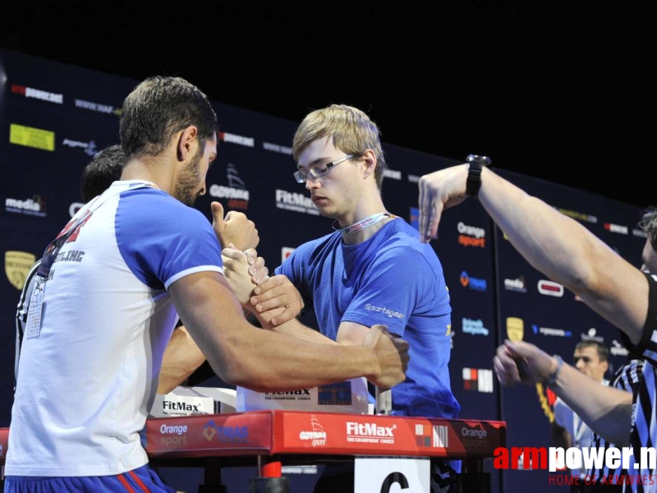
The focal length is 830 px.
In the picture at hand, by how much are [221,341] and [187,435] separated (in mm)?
238

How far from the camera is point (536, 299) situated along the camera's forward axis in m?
6.80

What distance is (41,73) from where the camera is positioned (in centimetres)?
443

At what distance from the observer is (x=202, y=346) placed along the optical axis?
1.52 m

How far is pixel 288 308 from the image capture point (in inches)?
77.2

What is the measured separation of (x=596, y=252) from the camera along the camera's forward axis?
4.52ft

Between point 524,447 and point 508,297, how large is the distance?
117 cm

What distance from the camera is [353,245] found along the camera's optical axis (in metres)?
2.32

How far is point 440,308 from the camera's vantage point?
7.10 ft

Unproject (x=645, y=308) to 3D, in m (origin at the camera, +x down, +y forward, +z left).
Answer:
(0.10, 1.40, -0.53)

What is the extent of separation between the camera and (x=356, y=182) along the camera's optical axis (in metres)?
2.40

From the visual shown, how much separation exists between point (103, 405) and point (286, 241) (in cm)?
386

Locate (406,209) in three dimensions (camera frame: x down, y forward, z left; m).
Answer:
(-0.27, 6.08, -0.58)

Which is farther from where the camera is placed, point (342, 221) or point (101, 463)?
point (342, 221)

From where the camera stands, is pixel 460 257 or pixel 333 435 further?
pixel 460 257

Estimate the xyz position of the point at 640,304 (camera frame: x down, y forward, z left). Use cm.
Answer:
(10, 139, -53)

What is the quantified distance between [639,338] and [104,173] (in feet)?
5.58

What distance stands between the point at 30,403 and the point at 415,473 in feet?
2.51

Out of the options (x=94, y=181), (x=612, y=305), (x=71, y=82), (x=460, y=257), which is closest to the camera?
(x=612, y=305)

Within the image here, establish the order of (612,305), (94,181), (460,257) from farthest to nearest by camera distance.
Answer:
(460,257), (94,181), (612,305)

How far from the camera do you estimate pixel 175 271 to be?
58.9 inches

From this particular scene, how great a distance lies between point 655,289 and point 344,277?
1.00 metres
